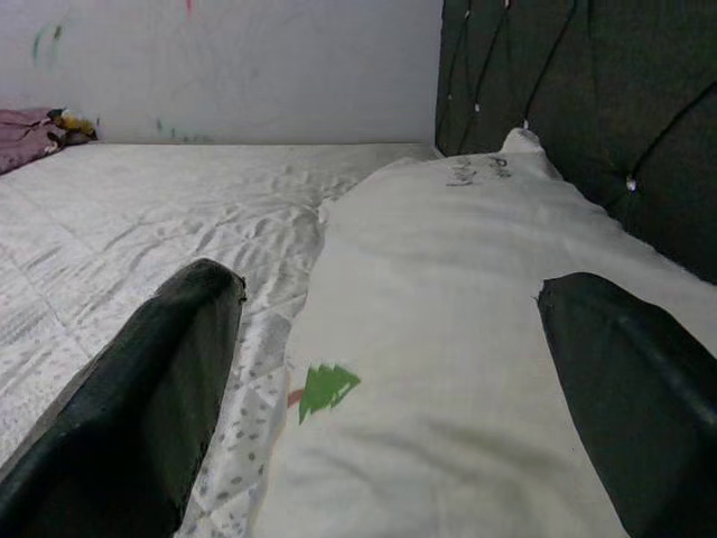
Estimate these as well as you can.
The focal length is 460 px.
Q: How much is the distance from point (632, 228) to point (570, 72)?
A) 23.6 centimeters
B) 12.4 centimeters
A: A
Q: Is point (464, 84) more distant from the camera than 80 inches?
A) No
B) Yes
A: A
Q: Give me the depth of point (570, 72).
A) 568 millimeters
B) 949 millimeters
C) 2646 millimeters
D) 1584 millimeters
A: A
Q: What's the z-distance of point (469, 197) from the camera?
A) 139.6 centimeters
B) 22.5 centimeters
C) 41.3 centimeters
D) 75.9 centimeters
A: C
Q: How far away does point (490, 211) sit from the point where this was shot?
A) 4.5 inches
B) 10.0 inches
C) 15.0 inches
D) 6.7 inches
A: C
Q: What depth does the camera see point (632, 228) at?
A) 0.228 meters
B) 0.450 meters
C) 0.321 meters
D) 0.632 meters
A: B
